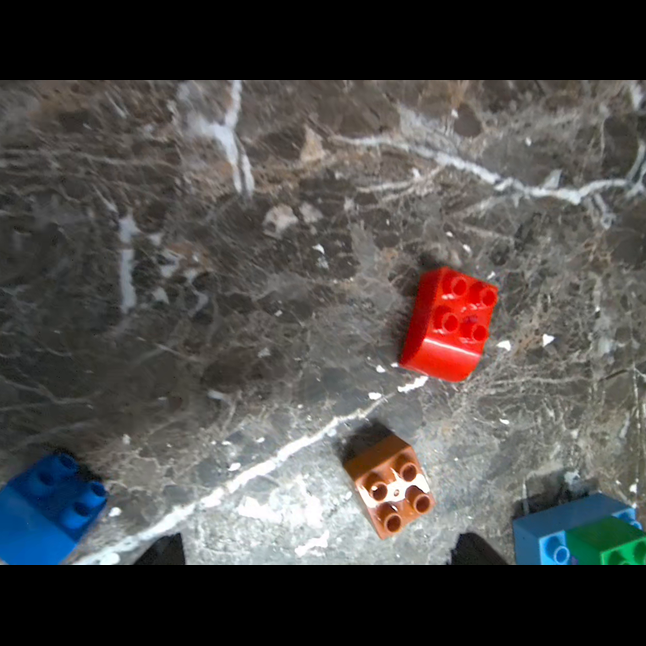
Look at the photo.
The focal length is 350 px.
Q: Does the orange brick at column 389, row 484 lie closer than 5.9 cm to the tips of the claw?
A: No.
